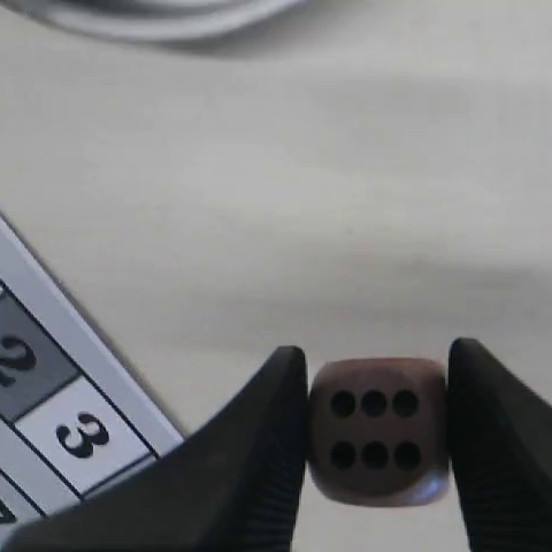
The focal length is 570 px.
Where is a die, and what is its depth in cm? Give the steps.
Pixel: (376, 408)
Endpoints: (378, 359), (378, 506)
Size in the image = 506 - 359 = 147 px
Actual size ≈ 2.8 cm
Distance from the camera = focal length × actual size / size in the image = 570 × 2.8 / 147 = 10.9 cm
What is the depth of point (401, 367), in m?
0.117
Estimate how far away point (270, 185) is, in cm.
21.8
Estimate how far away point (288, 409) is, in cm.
9.8
